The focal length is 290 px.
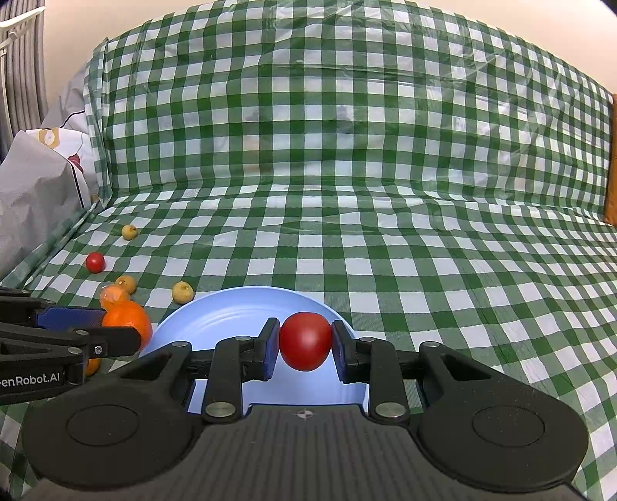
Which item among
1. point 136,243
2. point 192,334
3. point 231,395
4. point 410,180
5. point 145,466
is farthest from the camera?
point 410,180

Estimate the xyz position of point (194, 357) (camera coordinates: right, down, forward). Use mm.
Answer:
(-39, 34, 84)

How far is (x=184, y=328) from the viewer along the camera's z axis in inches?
9.94

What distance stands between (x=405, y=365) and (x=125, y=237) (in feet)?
1.59

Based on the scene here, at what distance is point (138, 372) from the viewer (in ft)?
0.22

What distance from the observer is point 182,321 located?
25.3cm

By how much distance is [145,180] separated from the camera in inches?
22.51

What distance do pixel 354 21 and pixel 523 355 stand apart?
24.59 inches

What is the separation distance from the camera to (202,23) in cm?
41.1

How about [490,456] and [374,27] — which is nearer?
[490,456]

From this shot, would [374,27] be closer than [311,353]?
No

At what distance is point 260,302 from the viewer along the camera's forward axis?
290 millimetres

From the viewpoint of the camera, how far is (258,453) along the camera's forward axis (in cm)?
4.2

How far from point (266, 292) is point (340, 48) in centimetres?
48.0

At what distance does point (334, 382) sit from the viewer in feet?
0.72

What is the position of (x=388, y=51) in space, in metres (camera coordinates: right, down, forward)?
(0.155, -0.405, 0.444)

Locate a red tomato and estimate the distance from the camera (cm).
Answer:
[305, 341], 11.7 cm

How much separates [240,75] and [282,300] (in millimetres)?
460
